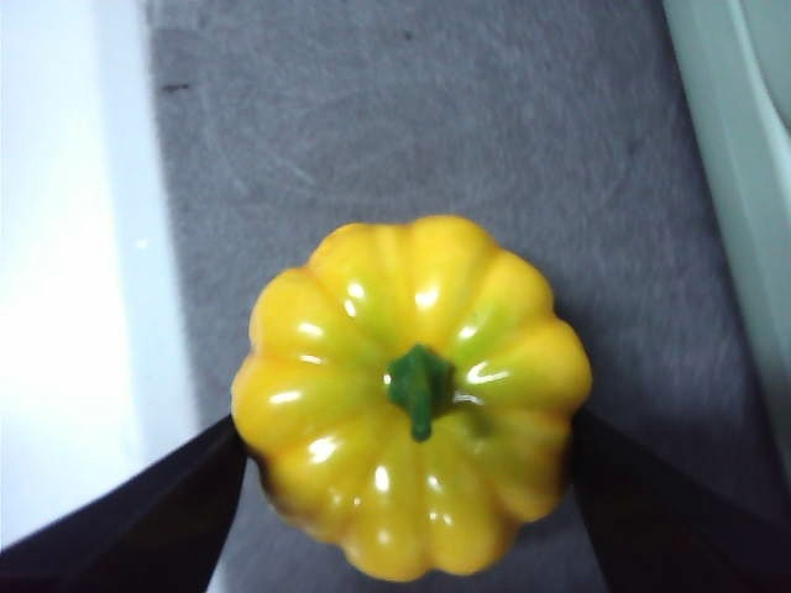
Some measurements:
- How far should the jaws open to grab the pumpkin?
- 6.7cm
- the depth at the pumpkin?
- 9.5cm
